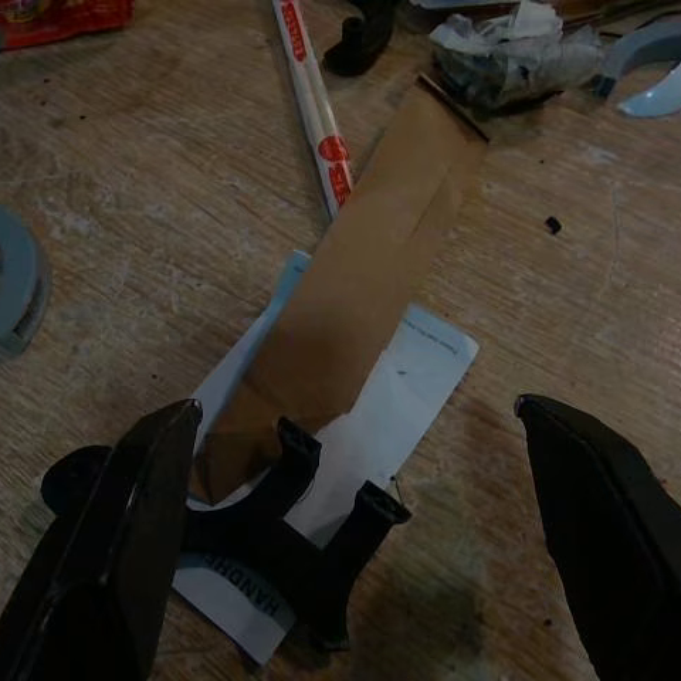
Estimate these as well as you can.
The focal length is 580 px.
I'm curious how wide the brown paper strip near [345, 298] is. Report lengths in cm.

~2.6 cm.

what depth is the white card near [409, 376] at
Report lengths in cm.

~13.4 cm.

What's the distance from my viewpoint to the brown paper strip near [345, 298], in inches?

~5.5 in.

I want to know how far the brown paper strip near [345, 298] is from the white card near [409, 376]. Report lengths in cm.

~2.4 cm.

